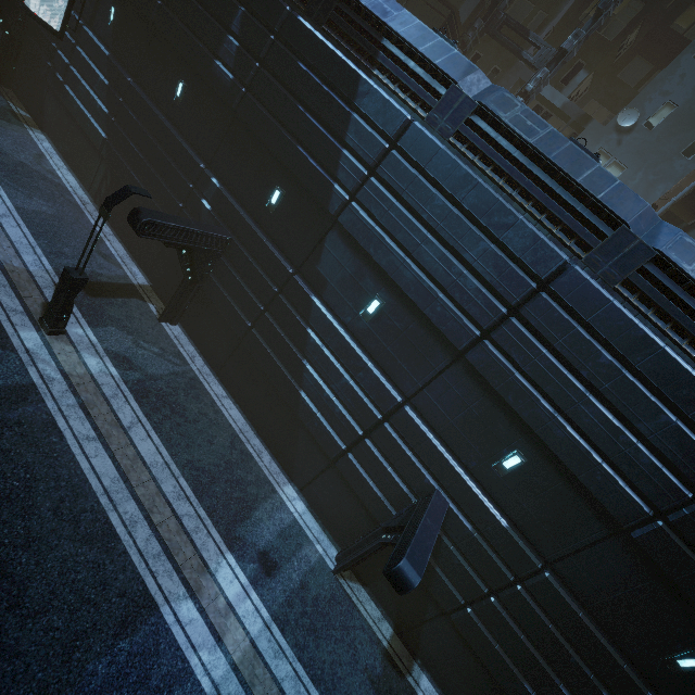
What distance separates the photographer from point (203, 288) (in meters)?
14.5

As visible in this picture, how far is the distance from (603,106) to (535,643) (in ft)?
91.8

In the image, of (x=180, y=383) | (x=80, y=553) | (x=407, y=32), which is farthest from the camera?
(x=180, y=383)

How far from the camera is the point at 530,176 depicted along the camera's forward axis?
30.9 ft

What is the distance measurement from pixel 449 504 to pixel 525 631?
414 centimetres

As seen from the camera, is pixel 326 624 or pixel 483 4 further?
pixel 483 4

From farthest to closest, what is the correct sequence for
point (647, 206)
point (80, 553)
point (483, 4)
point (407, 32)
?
point (483, 4)
point (407, 32)
point (647, 206)
point (80, 553)

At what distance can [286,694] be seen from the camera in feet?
29.3

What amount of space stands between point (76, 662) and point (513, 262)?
1339cm

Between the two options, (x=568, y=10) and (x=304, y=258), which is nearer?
(x=304, y=258)

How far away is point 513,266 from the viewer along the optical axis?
9289 mm

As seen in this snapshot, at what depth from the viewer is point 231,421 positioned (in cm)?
1378

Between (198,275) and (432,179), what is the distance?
9378 millimetres

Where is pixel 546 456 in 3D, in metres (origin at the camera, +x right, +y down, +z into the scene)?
(5.51, 3.02, 9.60)

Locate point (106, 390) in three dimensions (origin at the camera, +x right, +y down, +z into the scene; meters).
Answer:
(-7.79, 1.39, 11.26)

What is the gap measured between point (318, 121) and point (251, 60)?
360 centimetres

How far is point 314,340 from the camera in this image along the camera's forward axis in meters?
12.3

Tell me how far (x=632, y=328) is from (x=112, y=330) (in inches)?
640

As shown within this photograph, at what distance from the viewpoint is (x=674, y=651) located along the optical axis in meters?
8.78

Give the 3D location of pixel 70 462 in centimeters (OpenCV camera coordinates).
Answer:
(-735, 304, 921)

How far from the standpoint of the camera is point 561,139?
367 inches

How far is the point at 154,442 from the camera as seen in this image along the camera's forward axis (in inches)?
438
